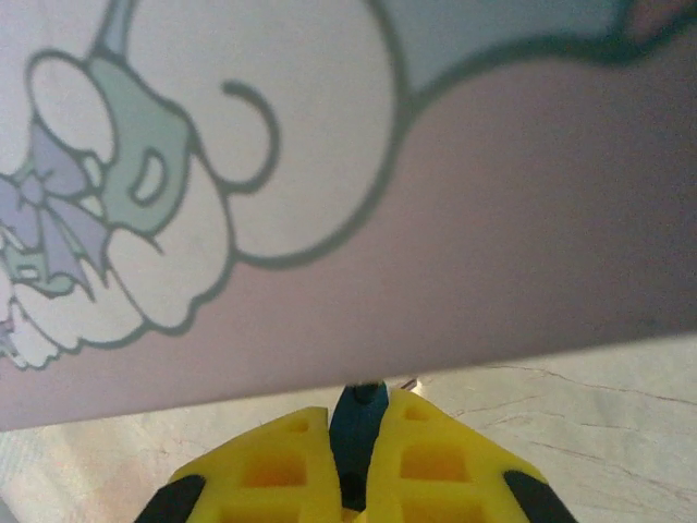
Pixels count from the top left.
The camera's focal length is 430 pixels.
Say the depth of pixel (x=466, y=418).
4.9 inches
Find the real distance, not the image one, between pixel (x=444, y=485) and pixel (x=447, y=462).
0.4 inches
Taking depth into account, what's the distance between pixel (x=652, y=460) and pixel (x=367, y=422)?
3.0 inches
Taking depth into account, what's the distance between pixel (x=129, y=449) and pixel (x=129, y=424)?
1.0 inches
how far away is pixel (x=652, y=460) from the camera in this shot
4.0 inches
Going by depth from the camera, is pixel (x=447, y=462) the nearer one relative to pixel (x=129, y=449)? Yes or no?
yes
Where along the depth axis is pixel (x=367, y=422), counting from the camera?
3.2 inches
